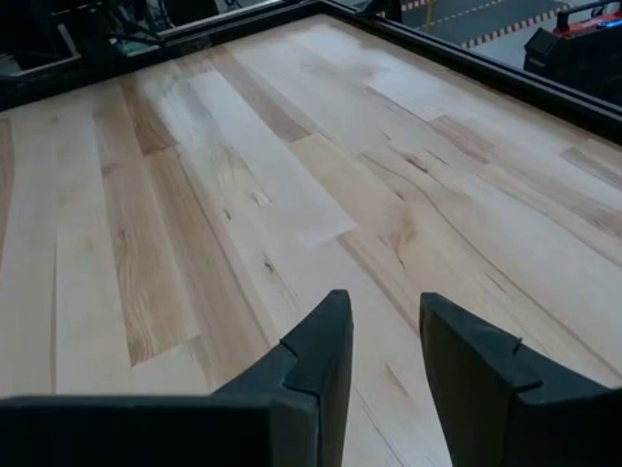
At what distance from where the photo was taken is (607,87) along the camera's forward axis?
1767 mm

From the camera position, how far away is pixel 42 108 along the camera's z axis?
61.8 centimetres

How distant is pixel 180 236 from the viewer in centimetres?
35.0

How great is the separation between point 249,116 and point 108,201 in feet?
0.585

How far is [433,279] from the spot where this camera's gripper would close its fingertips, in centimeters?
17.2

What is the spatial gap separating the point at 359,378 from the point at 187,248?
6.97 inches

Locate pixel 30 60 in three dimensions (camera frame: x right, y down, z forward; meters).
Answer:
(-0.584, -0.362, 0.932)

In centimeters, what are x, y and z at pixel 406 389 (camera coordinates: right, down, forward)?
(5.1, 8.3, 21.8)

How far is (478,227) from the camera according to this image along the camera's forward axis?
295 millimetres

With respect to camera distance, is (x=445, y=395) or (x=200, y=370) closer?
(x=445, y=395)

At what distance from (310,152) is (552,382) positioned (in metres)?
0.368

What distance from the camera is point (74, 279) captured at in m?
0.334

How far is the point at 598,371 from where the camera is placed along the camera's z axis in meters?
0.204

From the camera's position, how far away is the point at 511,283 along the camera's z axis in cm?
25.4

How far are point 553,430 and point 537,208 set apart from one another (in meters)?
0.292

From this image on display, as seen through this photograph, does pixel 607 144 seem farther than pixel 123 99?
No

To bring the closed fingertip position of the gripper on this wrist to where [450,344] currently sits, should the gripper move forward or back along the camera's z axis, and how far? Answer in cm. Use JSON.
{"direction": "back", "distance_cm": 2.9}

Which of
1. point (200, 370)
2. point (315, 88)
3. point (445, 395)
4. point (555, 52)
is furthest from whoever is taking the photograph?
point (555, 52)

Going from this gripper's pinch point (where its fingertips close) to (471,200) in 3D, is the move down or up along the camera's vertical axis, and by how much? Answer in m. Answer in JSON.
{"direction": "up", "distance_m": 0.045}

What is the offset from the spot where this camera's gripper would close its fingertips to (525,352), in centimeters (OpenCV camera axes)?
(1.6, 0.1, -3.9)

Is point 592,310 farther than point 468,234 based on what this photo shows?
No

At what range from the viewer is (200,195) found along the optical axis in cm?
38.8

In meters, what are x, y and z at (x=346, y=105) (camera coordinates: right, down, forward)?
(0.041, -0.142, 0.470)

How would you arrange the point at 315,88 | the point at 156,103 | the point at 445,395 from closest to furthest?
1. the point at 445,395
2. the point at 315,88
3. the point at 156,103

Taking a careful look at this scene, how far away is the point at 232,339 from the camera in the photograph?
0.264 meters

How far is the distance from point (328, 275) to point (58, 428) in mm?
254

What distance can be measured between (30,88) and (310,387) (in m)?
0.753
